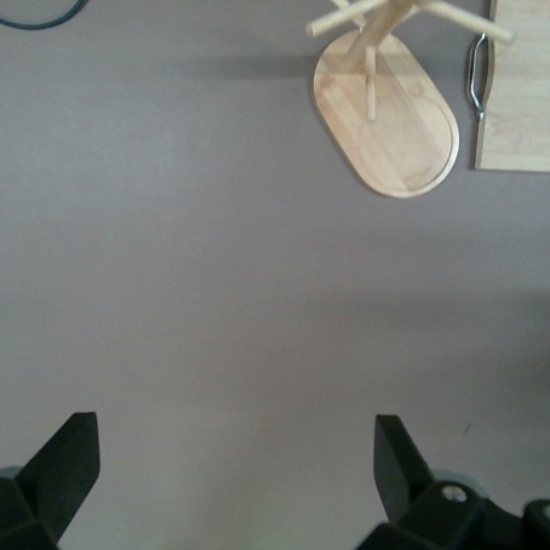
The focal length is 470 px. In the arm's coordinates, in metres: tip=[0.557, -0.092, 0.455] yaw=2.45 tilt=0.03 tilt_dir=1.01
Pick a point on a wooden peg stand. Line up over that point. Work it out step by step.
Wooden peg stand: at (390, 11)
Going straight down, the gripper lands at: (256, 269)
Offset right in the image ≈ 0.114 m
Offset up in the image ≈ 0.235 m
Image right, in the arm's axes = (cos(yaw), sin(yaw)) = (cos(2.45), sin(2.45)) = (-0.770, 0.638)
Image up, in the arm's axes = (-sin(yaw), cos(yaw)) = (-0.638, -0.770)
Move = offset right × image right + offset up × image up = 0.114 × (-0.770, 0.638) + 0.235 × (-0.638, -0.770) = (-0.238, -0.108) m
Goal = tip + move = (0.557, -0.092) + (-0.238, -0.108) = (0.319, -0.200) m
Length of the move = √((-0.238)² + (-0.108)²) = 0.261 m
Already lined up (within 0.02 m)? 0.261 ≥ 0.02, so no
